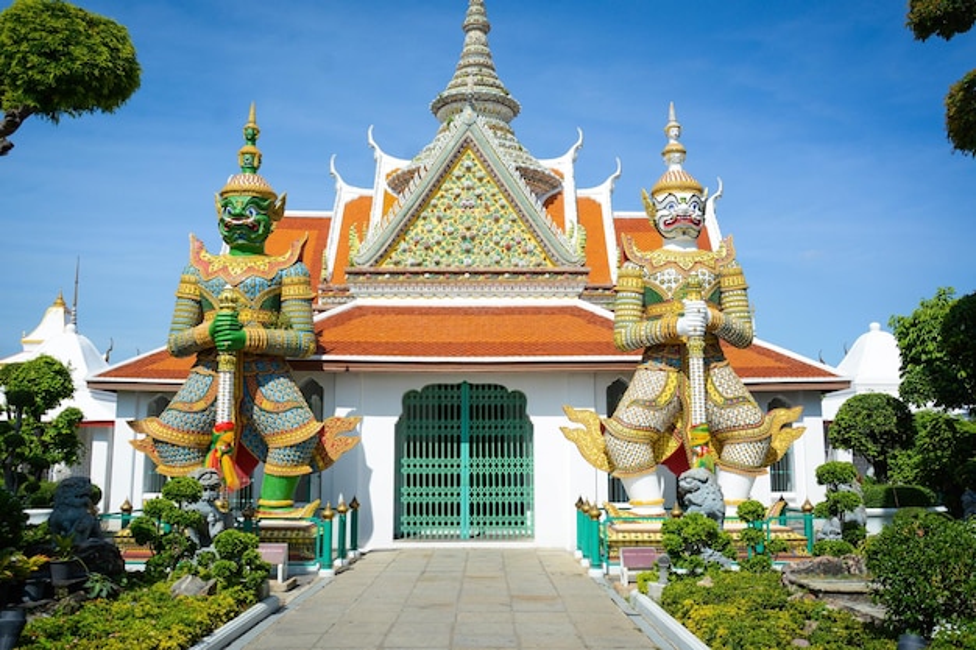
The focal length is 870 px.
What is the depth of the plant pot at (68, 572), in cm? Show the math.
Edge pixels: (50, 572), (88, 572)
Actual span ≈ 36.1 cm
Apparent span = 88 − 50 = 38 px
Depth = focal length × actual span / apparent span = 870 × 36.1 / 38 = 826.5 cm
